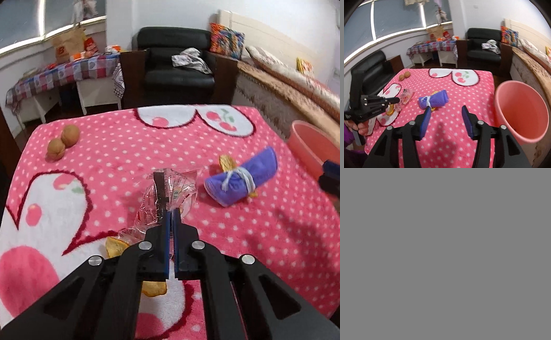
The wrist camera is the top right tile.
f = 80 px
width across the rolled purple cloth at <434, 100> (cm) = 3.4
